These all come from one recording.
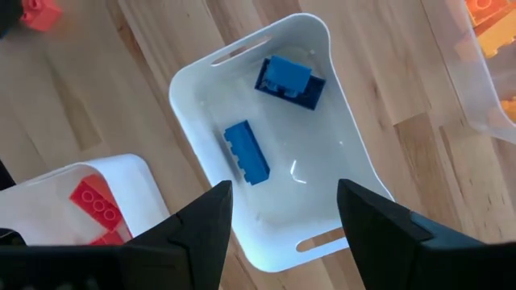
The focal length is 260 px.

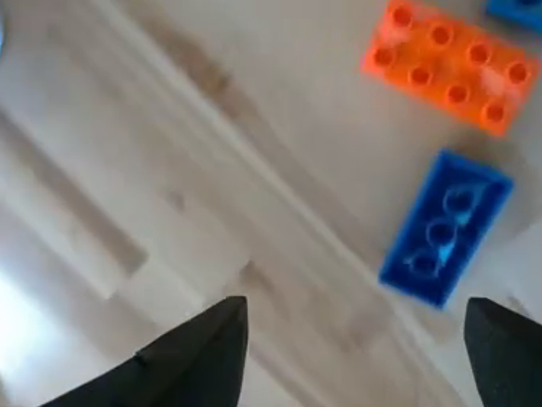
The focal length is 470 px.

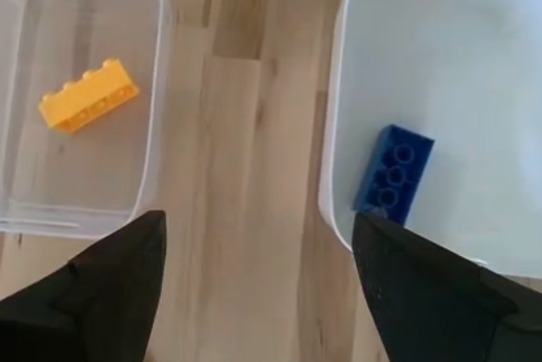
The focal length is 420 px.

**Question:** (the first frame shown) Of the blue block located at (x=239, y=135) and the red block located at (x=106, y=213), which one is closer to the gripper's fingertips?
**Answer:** blue block

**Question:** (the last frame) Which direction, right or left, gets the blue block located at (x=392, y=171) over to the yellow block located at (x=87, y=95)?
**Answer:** left

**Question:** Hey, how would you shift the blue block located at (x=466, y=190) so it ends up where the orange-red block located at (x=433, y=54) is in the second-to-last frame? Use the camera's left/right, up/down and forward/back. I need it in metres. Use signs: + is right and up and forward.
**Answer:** -0.017, 0.051, -0.015

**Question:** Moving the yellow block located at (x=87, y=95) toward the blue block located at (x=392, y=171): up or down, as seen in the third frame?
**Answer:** down

